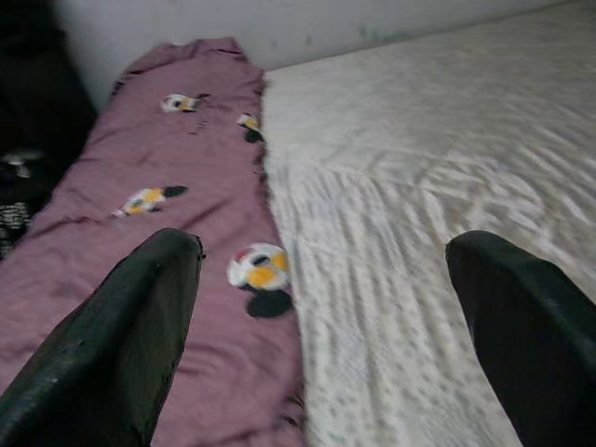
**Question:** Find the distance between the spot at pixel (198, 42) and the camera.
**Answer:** Maybe 121.3 centimeters.

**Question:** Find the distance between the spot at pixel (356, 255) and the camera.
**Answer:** Maybe 51.1 centimeters.

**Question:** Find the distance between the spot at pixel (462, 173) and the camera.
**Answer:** Maybe 61.1 centimeters.

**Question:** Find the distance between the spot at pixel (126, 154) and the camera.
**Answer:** Maybe 88.3 centimeters.

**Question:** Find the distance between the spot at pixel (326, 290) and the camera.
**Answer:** Maybe 47.5 centimeters.

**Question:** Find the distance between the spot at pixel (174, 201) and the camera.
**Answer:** Maybe 67.7 centimeters.

